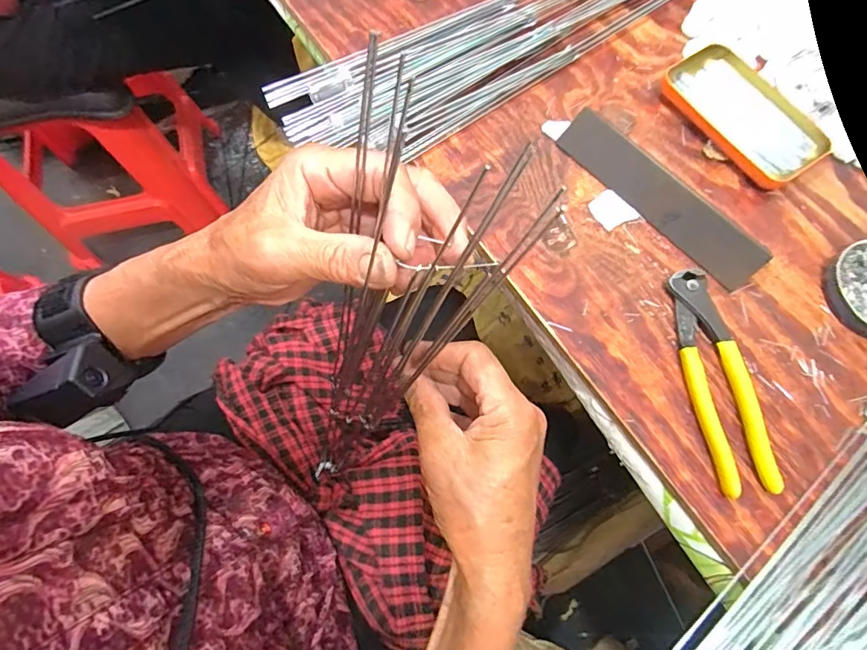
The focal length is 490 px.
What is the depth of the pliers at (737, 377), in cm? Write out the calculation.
Edges: (694, 270), (768, 492)
True span across the view: about 17.2 cm
Span in pixels = sqrt((768 - 694)^2 + (492 - 270)^2) = 234 px
Distance = focal length * true span / span in pixels = 490 * 17.2 / 234 = 36.0 cm
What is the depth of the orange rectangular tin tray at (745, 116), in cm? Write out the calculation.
Edges: (684, 58), (803, 173)
True span across the view: about 14.9 cm
Span in pixels = sqrt((803 - 684)^2 + (173 - 58)^2) = 165 px
Distance = focal length * true span / span in pixels = 490 * 14.9 / 165 = 44.2 cm
